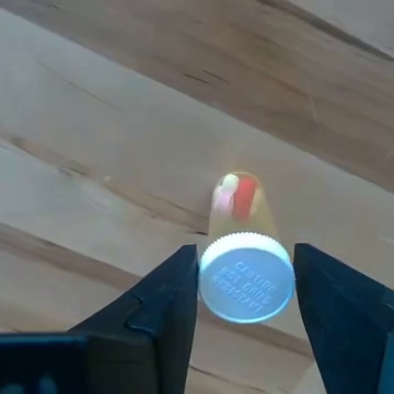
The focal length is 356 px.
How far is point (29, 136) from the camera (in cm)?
14.3
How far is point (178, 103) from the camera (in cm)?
13.7
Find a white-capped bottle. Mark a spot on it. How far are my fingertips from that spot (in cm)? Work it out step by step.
Where the fingertips would meet: at (253, 257), depth ≈ 10.9 cm
White-capped bottle: at (244, 262), depth ≈ 8.7 cm
Forward = object depth - fingertip depth = 8.7 - 10.9 = -2.2 cm
Right of the fingertips ≈ -0.4 cm
Down from the fingertips ≈ -0.2 cm
Total distance = sqrt(forward^2 + right^2 + down^2) = sqrt((-2.2)^2 + (-0.4)^2 + (-0.2)^2) = 2.2 cm
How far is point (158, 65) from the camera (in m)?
0.132
